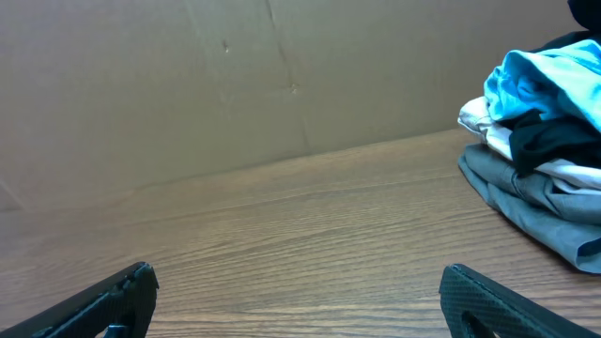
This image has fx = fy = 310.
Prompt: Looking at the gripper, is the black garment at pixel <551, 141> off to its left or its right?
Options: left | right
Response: right

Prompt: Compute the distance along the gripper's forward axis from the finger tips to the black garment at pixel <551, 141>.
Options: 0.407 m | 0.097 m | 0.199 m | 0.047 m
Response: 0.199 m

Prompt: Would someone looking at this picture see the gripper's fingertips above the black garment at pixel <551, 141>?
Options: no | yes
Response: no

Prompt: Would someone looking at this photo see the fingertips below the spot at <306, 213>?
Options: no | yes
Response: yes

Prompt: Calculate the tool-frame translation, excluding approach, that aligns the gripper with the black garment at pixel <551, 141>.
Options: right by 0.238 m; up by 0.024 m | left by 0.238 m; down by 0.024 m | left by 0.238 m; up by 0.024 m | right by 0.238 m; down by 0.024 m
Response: right by 0.238 m; down by 0.024 m

